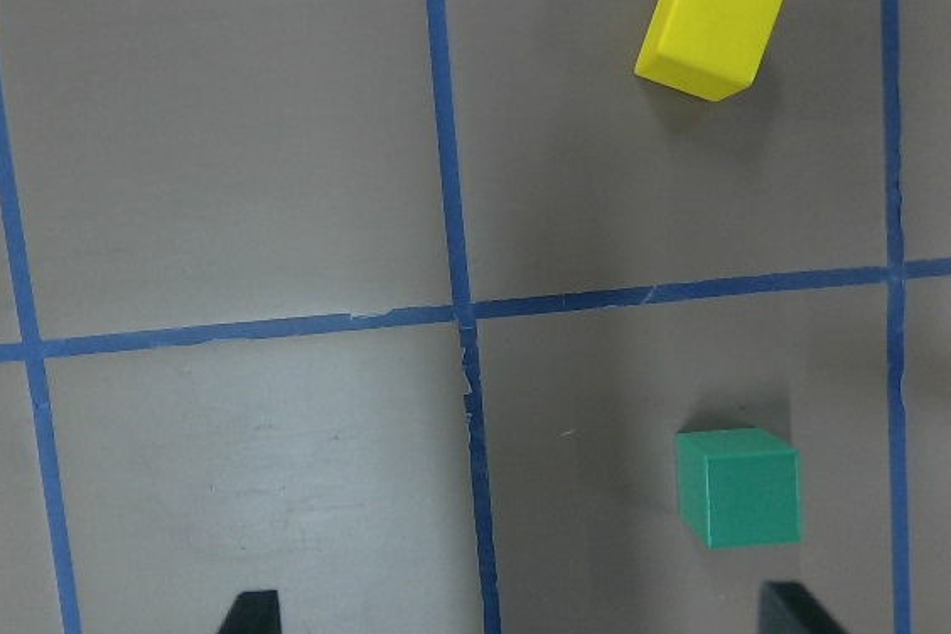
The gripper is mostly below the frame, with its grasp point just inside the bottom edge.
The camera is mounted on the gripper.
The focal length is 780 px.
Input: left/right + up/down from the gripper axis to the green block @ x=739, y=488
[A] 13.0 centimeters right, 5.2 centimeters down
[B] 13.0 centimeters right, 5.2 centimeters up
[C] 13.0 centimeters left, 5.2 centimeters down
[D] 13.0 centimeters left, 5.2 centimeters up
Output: A
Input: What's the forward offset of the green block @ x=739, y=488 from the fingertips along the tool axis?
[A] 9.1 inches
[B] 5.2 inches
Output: A
